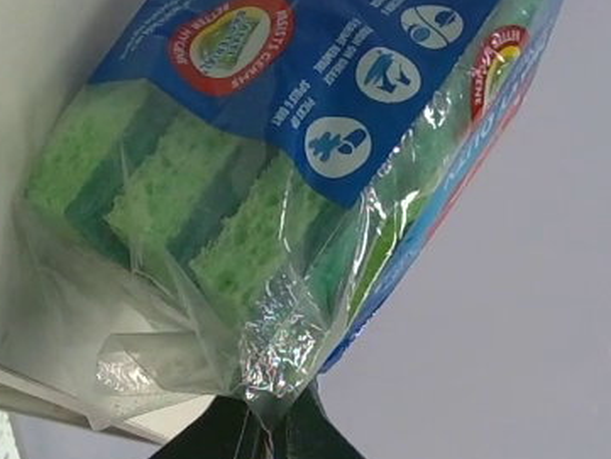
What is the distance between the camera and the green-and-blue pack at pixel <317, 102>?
11.3 centimeters

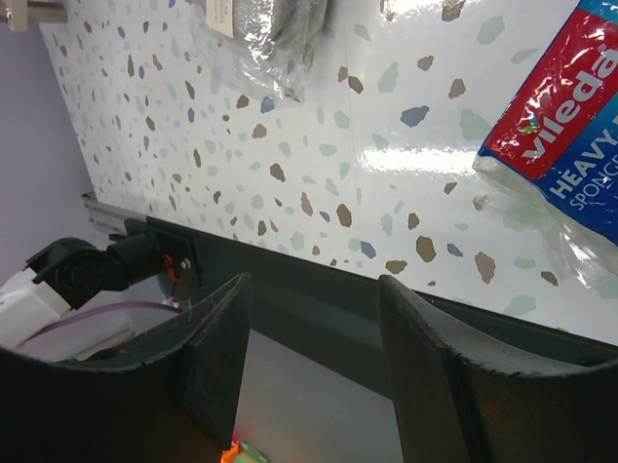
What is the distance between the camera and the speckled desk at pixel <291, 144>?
31.5 centimeters

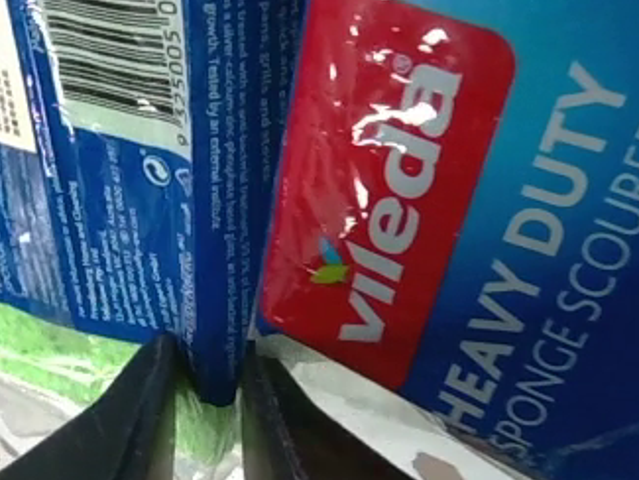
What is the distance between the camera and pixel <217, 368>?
13.4 centimeters

